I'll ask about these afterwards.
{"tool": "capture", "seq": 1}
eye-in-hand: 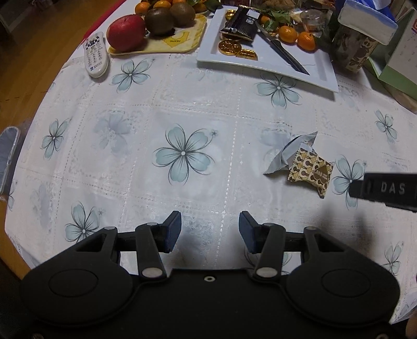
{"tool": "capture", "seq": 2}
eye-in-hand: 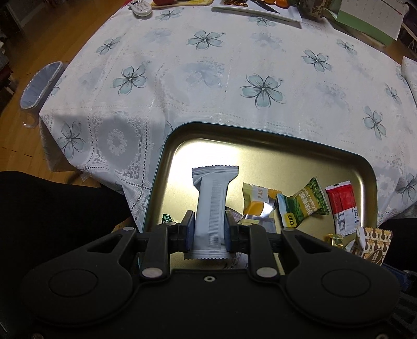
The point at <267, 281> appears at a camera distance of 5.7 centimeters.
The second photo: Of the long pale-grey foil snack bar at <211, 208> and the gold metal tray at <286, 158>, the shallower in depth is the long pale-grey foil snack bar.
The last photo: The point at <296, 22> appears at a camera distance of 38.3 centimeters.
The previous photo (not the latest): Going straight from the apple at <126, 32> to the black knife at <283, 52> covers 28.1 centimeters.
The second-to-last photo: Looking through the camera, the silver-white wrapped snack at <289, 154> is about 21.7 centimeters away.
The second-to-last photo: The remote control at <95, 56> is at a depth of 27.8 centimeters.
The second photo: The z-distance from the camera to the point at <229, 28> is 36.3 centimeters.
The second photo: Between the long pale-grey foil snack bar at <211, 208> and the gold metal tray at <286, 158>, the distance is 15.4 centimeters.
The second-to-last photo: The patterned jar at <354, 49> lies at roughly 23.3 centimeters from the camera.
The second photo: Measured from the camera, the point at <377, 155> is 25.9 centimeters away.
